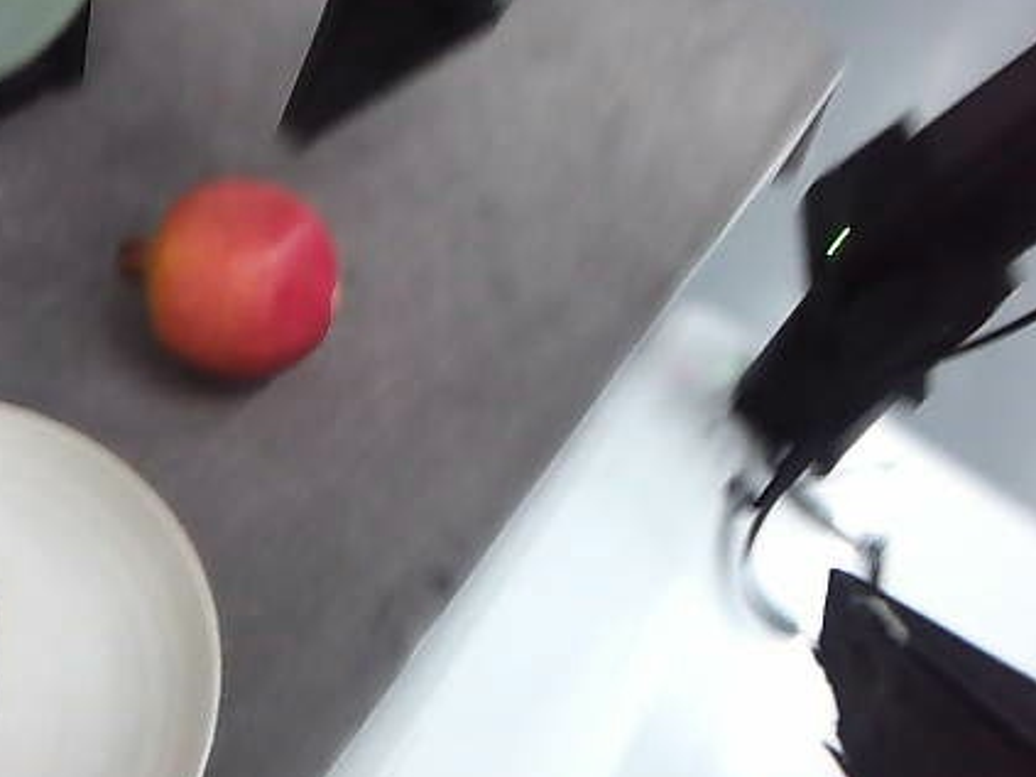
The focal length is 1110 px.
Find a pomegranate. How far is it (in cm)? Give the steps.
Position in the image: (236, 268)
Edges: (149, 323), (329, 233)
Apparent span = √((329 − 149)² + (323 − 233)²) = 201 px
Physical span ≈ 8.1 cm
Distance from the camera = focal length × physical span / apparent span = 1110 × 8.1 / 201 = 44.7 cm
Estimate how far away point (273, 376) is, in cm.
48.3
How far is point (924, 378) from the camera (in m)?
0.478
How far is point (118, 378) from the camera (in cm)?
45.9
